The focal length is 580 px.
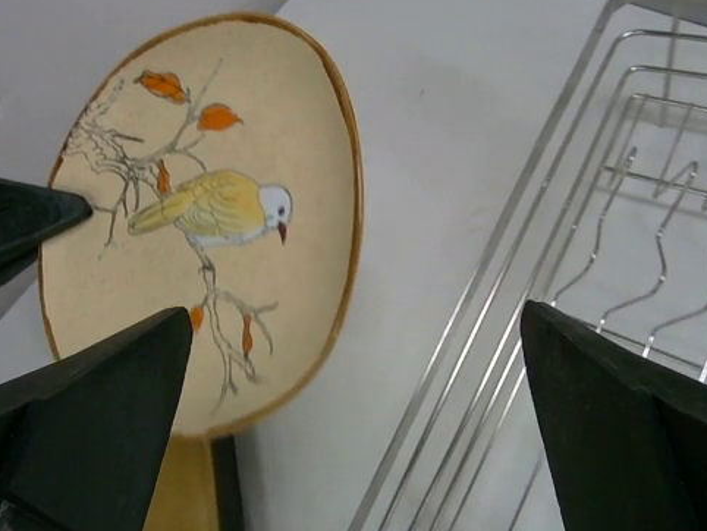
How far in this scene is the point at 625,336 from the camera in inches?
14.21

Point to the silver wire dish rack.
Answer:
(668, 181)

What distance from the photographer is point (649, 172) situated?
39.5 centimetres

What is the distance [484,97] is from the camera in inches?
18.64

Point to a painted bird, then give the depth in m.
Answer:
(198,207), 0.281 m

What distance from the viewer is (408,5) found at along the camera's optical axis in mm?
551

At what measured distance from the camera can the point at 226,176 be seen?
273 millimetres

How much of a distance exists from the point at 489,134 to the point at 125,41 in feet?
1.233

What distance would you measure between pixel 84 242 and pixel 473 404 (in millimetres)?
254

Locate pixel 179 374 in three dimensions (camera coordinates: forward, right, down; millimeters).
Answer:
(142, -42, 26)

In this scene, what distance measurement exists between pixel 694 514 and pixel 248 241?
0.215 metres

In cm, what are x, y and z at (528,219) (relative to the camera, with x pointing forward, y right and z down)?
(41.2, 12.6, -3.3)

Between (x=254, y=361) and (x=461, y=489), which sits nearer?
(x=254, y=361)

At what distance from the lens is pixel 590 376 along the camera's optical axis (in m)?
0.101

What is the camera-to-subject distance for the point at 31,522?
84 millimetres

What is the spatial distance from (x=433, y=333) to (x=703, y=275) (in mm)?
179

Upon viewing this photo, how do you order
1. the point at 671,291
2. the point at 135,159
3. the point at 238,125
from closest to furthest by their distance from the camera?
the point at 238,125 → the point at 135,159 → the point at 671,291

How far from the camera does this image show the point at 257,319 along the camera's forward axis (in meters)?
0.248

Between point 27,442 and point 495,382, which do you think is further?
point 495,382
